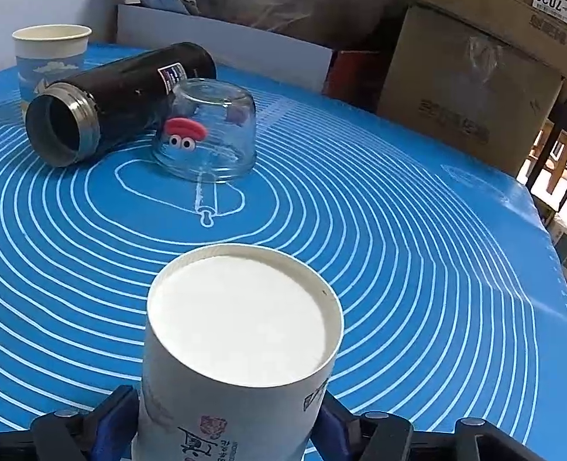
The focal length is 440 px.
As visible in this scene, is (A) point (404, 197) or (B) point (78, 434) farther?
(A) point (404, 197)

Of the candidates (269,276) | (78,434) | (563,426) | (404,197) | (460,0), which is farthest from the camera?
(460,0)

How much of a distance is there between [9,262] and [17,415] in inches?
3.91

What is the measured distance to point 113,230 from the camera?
0.251 meters

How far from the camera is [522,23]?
0.438 meters

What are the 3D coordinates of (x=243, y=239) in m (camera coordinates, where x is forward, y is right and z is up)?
(0.275, -0.025, -0.006)

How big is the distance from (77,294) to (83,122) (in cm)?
13.1

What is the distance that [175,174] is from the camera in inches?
12.62

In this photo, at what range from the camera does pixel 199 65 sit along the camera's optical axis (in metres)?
0.400

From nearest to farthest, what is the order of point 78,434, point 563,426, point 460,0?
point 78,434
point 563,426
point 460,0

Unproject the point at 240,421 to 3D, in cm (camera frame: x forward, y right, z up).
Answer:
(9.0, -0.9, -4.2)

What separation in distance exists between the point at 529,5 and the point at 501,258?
1.074 ft

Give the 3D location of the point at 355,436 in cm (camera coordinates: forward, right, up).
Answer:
(9.5, 1.8, -4.8)

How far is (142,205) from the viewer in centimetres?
28.0

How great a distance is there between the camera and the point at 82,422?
89mm

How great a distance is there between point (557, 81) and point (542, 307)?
1.286 feet

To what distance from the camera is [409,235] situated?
339mm

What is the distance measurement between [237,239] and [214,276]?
16.3 centimetres

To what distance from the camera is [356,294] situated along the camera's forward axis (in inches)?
10.25

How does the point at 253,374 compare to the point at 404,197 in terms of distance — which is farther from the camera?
the point at 404,197

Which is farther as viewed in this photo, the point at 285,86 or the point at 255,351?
the point at 285,86

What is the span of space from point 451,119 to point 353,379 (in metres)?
0.522

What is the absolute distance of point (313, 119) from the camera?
1.649ft
